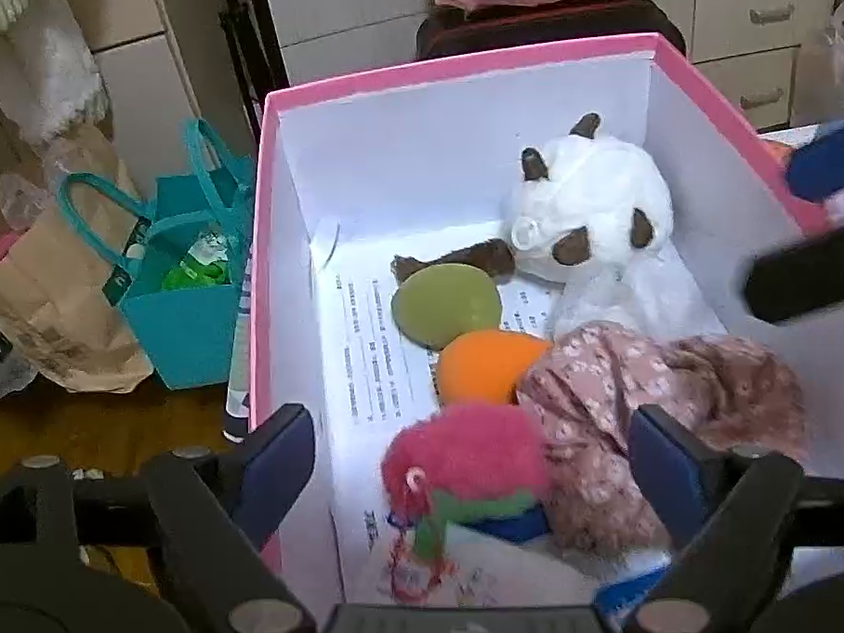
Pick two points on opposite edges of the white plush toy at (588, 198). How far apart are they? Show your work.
True span ≈ 8.0 cm
Endpoints: (509, 240), (654, 165)
Apparent span = √((654 − 509)² + (240 − 165)²) = 163 px
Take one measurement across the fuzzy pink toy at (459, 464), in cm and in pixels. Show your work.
True span ≈ 4.0 cm
Endpoints: (431, 418), (493, 519)
Apparent span = √((493 − 431)² + (519 − 418)²) = 119 px
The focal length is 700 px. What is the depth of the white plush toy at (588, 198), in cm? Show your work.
Depth = focal length × true span ÷ apparent span = 700 × 8.0 ÷ 163 = 34.4 cm
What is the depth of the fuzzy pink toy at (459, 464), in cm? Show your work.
Depth = focal length × true span ÷ apparent span = 700 × 4.0 ÷ 119 = 23.5 cm
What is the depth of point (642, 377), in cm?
22.3
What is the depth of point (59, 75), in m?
0.900
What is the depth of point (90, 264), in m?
0.862
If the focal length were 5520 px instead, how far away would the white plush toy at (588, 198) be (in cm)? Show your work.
Depth = focal length × true span ÷ apparent span = 5520 × 8.0 ÷ 163 = 270.9 cm
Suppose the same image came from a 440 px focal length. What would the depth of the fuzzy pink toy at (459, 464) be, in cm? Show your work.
Depth = focal length × true span ÷ apparent span = 440 × 4.0 ÷ 119 = 14.8 cm
